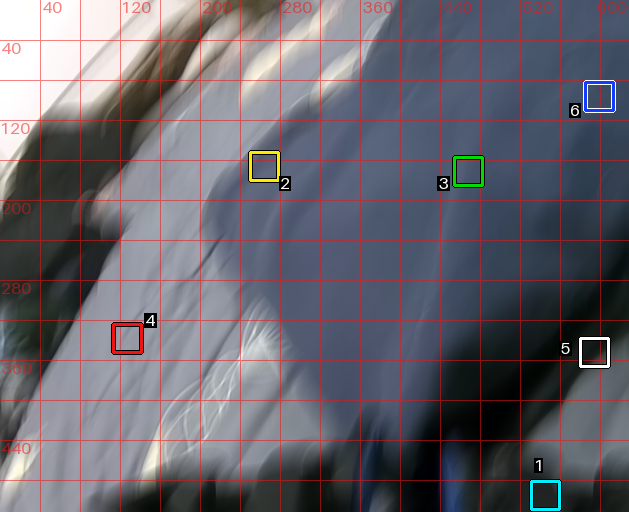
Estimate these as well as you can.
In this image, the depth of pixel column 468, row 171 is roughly 0.16 meters.
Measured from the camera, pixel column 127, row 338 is 0.45 meters away.
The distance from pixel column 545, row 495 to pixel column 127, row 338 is 0.42 meters.
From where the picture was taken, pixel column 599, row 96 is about 0.15 meters away.
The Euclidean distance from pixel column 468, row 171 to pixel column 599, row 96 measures 0.05 meters.
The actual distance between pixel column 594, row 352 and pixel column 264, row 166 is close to 0.29 meters.
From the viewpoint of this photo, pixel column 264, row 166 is 0.39 meters away.
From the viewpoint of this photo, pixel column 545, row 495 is 0.08 meters away.
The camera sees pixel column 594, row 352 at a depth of 0.14 meters.
